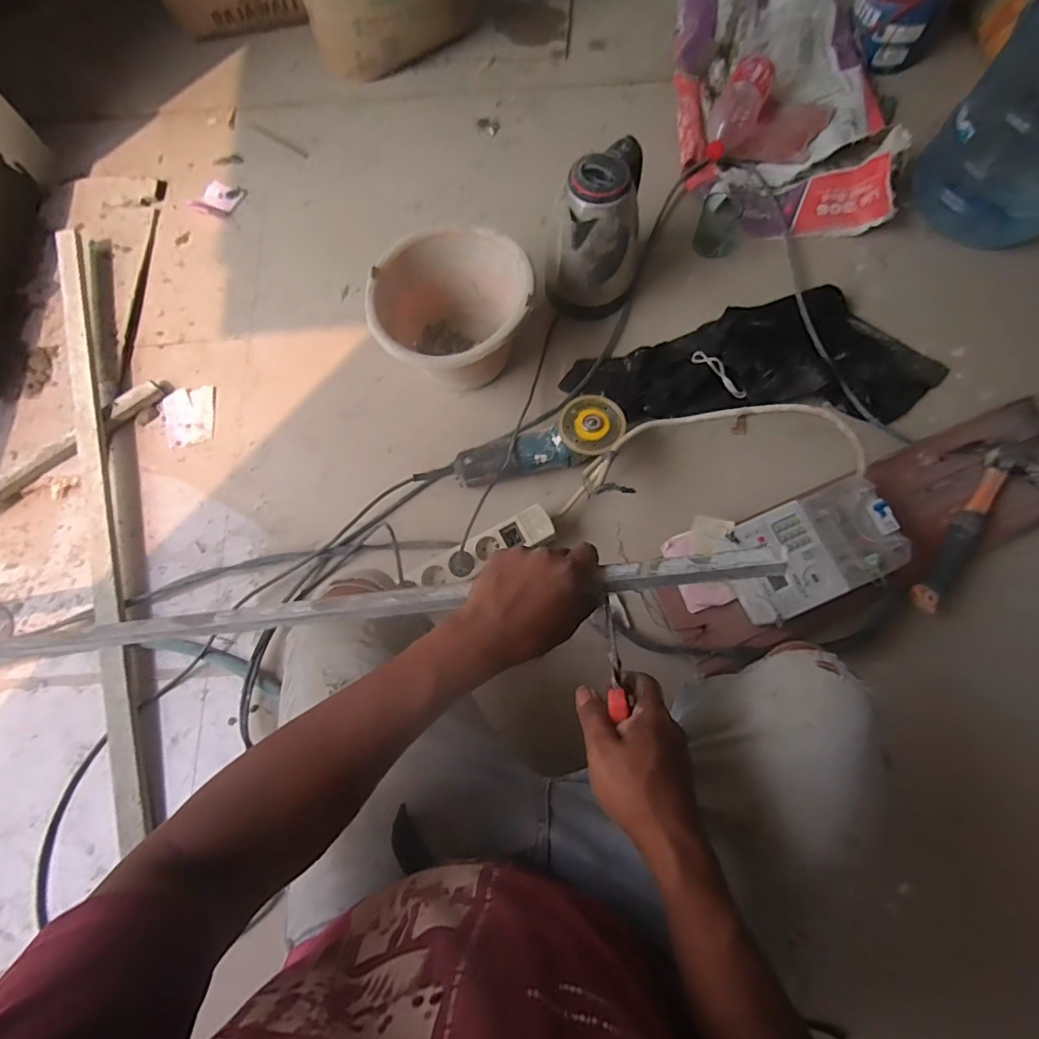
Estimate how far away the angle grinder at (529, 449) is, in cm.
81.5
